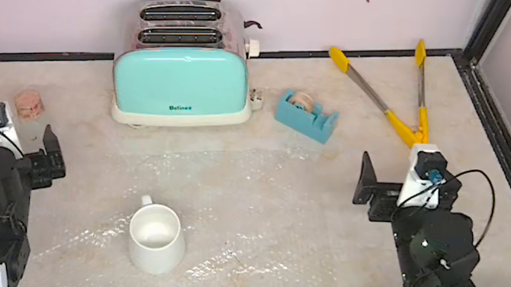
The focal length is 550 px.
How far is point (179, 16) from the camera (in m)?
1.072
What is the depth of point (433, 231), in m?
0.659
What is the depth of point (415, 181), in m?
0.721
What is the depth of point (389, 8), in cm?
119.0
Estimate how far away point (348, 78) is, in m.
1.186
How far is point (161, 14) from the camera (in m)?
1.069
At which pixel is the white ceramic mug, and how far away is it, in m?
(156, 243), 0.849 m
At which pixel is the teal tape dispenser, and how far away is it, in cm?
(299, 112), 107.2 cm
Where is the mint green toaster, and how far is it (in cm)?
(184, 61), 98.3 cm
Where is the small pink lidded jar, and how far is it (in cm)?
(30, 106), 100.2 cm
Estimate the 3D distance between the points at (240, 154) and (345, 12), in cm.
40.7
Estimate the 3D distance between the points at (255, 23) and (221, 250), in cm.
52.8
